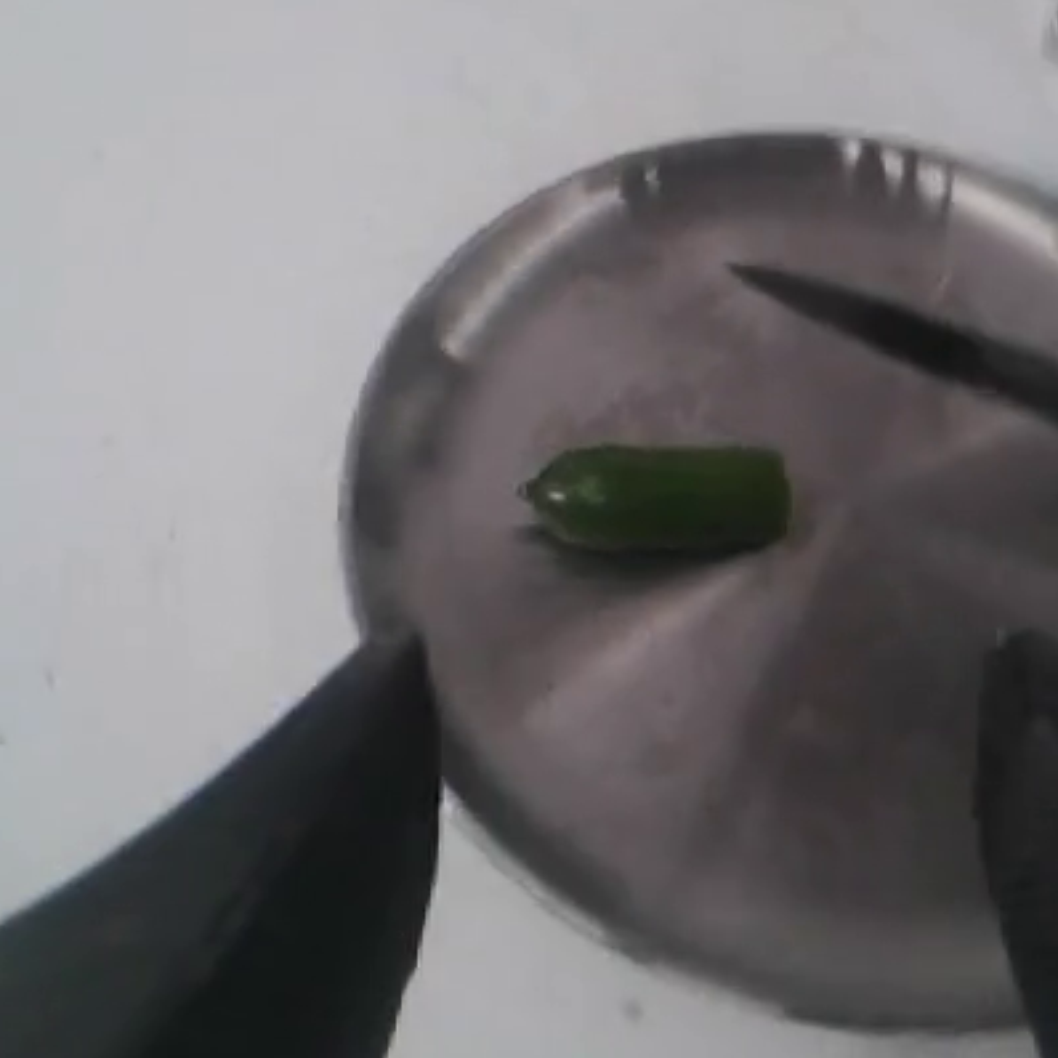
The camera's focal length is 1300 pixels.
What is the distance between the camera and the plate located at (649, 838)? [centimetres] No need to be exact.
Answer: Approx. 28 cm.
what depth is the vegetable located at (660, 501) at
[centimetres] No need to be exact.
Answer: Approx. 30 cm.
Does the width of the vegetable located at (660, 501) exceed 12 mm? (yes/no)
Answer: Yes.
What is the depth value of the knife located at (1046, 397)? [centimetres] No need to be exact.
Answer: Approx. 36 cm.
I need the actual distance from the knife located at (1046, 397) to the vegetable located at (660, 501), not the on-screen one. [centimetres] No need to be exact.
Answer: Approx. 12 cm.
